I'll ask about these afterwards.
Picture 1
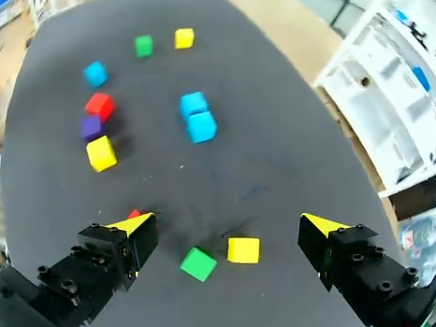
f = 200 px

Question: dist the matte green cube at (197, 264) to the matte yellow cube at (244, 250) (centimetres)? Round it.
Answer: 6 cm.

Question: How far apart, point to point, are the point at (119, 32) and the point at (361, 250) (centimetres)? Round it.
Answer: 54 cm.

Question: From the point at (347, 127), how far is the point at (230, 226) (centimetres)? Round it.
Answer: 154 cm.

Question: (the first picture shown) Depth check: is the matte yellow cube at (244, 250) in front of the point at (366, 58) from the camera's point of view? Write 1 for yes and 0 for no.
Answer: 1

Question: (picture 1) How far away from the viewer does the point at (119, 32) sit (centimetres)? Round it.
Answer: 35 cm.

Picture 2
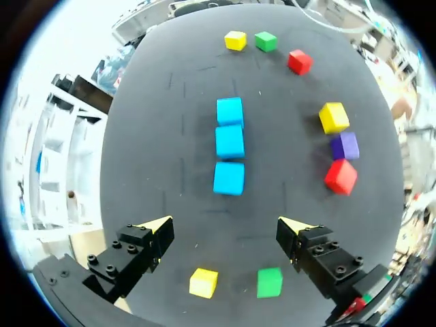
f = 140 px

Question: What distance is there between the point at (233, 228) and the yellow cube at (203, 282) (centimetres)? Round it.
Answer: 9 cm.

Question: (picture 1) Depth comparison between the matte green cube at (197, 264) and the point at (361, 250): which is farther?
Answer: The matte green cube at (197, 264).

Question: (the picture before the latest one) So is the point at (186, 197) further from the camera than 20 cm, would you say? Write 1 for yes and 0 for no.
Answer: 1

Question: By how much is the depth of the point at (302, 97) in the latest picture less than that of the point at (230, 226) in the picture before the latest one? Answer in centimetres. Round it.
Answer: 7 cm.

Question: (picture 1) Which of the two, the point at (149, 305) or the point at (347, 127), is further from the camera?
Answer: The point at (347, 127).

